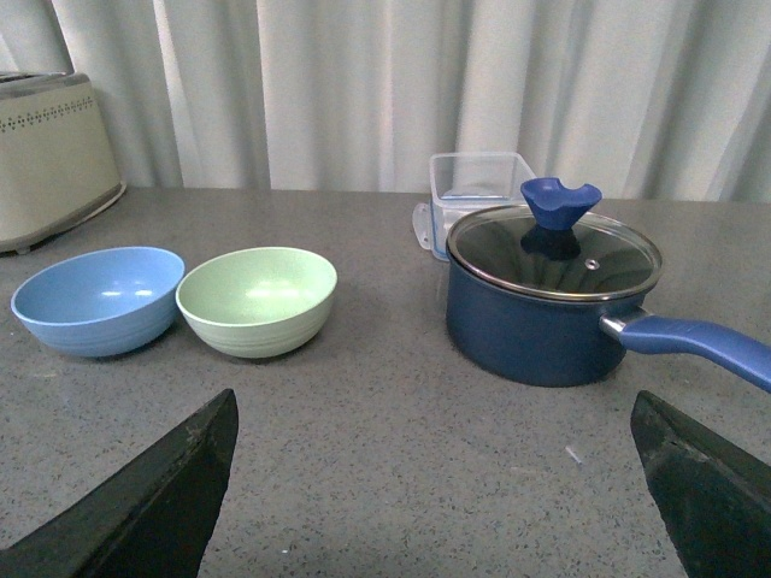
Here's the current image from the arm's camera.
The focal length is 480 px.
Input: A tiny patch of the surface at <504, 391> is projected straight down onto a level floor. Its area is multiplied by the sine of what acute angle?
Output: 90 degrees
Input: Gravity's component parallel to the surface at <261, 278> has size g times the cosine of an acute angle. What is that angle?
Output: 27 degrees
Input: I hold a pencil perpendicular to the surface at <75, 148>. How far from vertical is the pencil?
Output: 90 degrees
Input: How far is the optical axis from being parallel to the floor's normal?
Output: 60 degrees
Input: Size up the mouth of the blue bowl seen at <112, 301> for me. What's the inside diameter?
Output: 5 in
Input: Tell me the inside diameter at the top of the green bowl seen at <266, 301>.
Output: 5 in
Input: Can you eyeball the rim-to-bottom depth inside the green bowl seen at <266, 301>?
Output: 2 in
